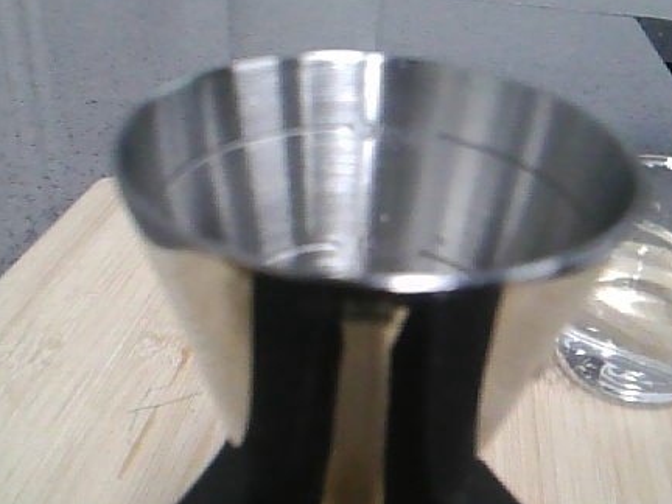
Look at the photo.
Query: On the wrist camera, does the arm need to shift up or down to be pointed dead at the jigger at pixel [380, 231]?
Result: up
Query: Depth estimate for the jigger at pixel [380, 231], please.
Result: 8.9cm
Query: What is the lateral distance, with direction, from the gripper tips to the jigger at pixel [380, 231]?
Result: right 0.4cm
